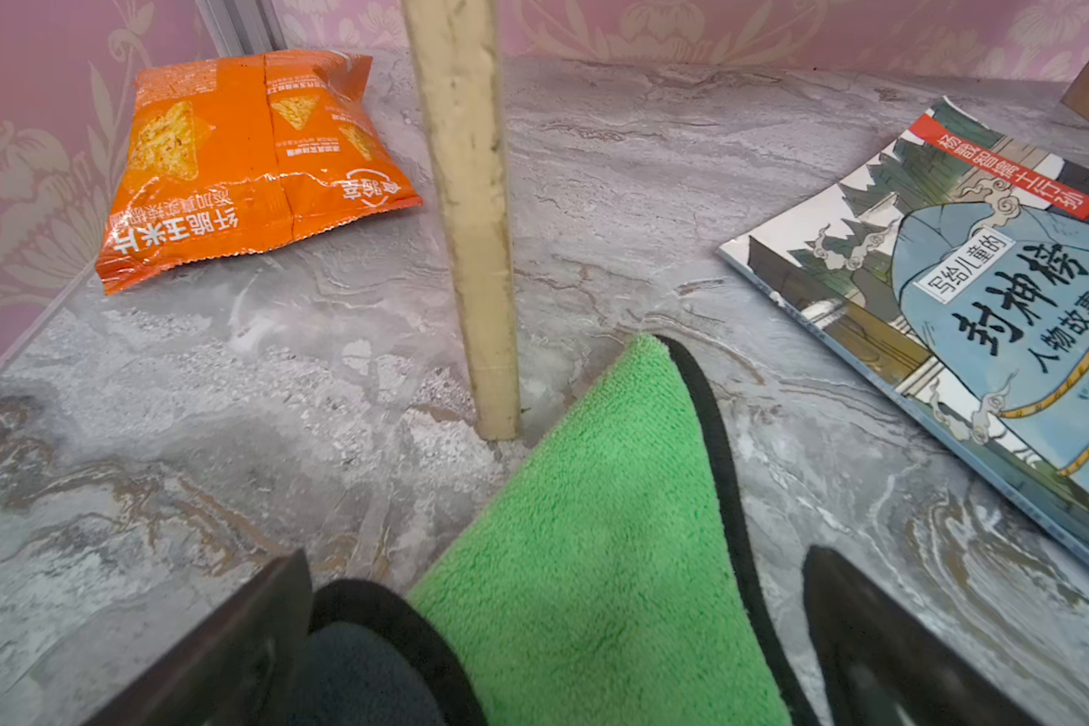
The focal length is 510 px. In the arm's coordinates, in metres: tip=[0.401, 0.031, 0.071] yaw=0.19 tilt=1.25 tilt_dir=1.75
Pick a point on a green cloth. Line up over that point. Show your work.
Green cloth: at (580, 599)
Where the gripper would land: (551, 642)
Gap right in the image ≈ 0.008 m
Gap up in the image ≈ 0.010 m
Image right, in the arm's axes = (cos(yaw), sin(yaw)) = (cos(0.19), sin(0.19)) = (0.982, 0.189)
Image up, in the arm's axes = (-sin(yaw), cos(yaw)) = (-0.189, 0.982)
Move = gap right × image right + gap up × image up = 0.008 × (0.982, 0.189) + 0.010 × (-0.189, 0.982) = (0.006, 0.011) m
Target = tip + move = (0.401, 0.031) + (0.006, 0.011) = (0.407, 0.042) m
Distance to move = √(0.006² + 0.011²) = 0.013 m
Lined up to begin with (within 0.02 m)? 0.013 < 0.02, so yes
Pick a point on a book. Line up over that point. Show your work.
Book: at (1065, 321)
Where the gripper would land: (551, 642)
Gap right in the image ≈ 0.208 m
Gap up in the image ≈ 0.105 m
Image right, in the arm's axes = (cos(yaw), sin(yaw)) = (cos(0.19), sin(0.19)) = (0.982, 0.189)
Image up, in the arm's axes = (-sin(yaw), cos(yaw)) = (-0.189, 0.982)
Move = gap right × image right + gap up × image up = 0.208 × (0.982, 0.189) + 0.105 × (-0.189, 0.982) = (0.184, 0.142) m
Target = tip + move = (0.401, 0.031) + (0.184, 0.142) = (0.585, 0.173) m
Distance to move = √(0.184² + 0.142²) = 0.232 m
Lined up to begin with (within 0.02 m)? 0.232 ≥ 0.02, so no
